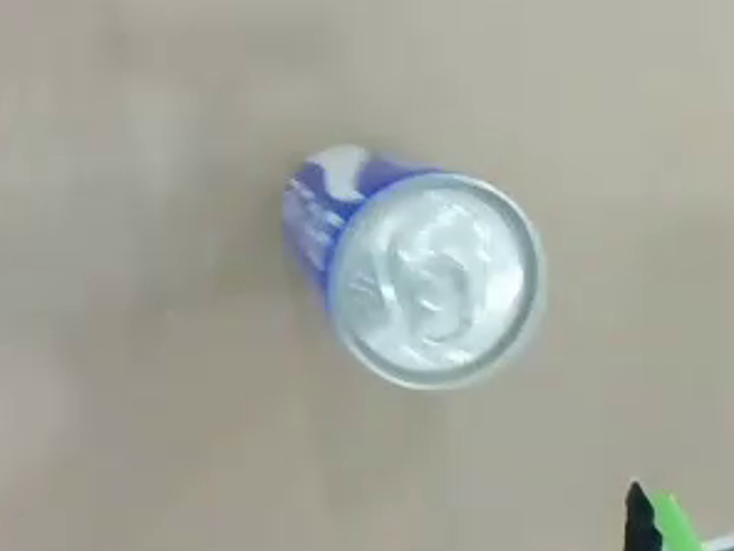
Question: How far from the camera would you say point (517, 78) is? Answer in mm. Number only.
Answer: 343

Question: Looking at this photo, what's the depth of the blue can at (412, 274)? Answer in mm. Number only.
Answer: 208

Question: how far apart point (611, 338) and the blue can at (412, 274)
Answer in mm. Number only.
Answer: 190

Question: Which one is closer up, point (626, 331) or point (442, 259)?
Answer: point (442, 259)

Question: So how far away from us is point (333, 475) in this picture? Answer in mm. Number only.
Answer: 359

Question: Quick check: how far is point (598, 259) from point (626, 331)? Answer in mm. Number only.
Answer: 35

